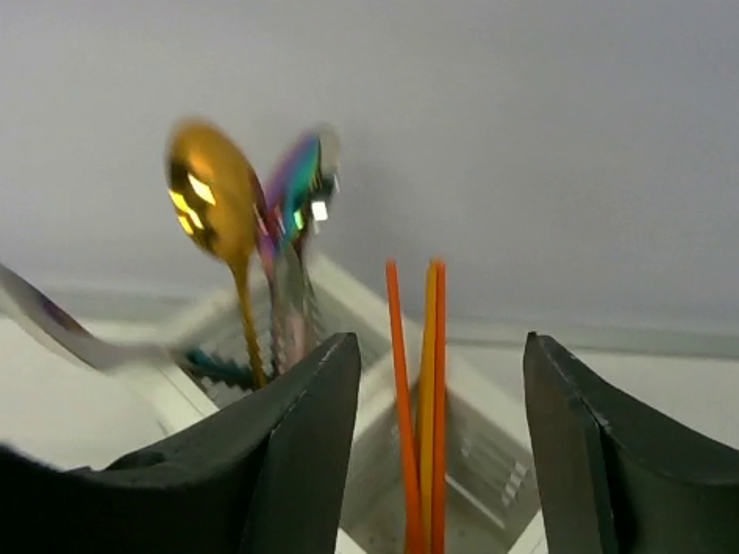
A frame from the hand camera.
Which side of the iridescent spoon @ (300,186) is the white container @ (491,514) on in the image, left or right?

right

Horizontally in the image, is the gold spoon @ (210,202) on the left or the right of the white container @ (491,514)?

left

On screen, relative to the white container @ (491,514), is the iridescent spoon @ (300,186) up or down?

up

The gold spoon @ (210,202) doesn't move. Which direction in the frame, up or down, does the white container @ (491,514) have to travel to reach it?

up

